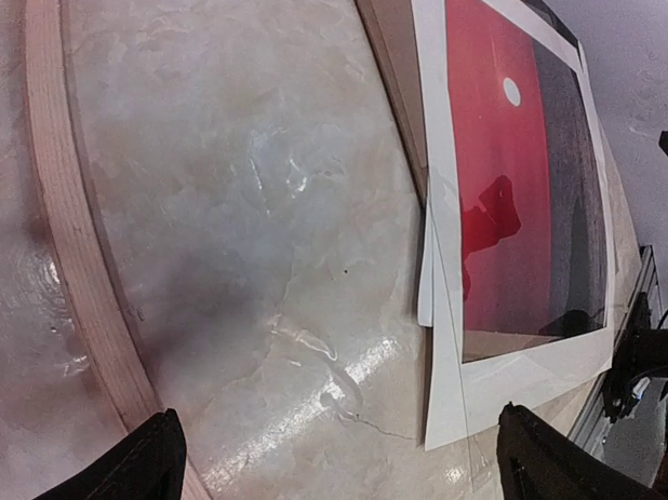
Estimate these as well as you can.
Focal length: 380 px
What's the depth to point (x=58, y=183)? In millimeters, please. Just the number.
108

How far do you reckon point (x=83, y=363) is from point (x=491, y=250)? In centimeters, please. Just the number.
23.6

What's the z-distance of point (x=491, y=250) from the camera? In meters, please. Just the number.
0.238

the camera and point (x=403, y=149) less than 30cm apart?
yes

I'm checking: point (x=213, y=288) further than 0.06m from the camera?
yes

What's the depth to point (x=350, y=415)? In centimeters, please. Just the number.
17.7

